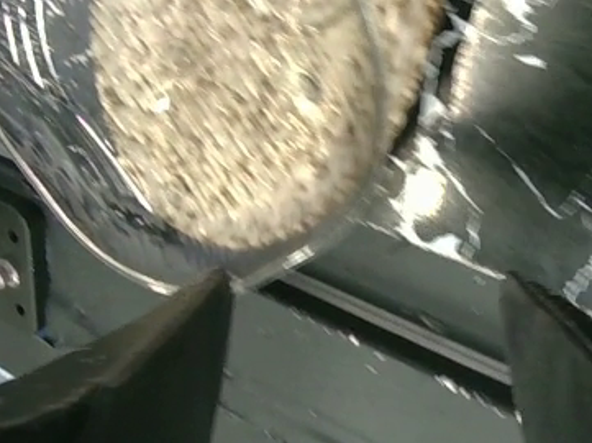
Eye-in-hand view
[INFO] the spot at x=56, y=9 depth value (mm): 225
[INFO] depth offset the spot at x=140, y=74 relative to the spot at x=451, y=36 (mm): 55
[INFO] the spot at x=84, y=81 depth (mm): 235
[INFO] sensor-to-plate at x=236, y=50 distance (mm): 202
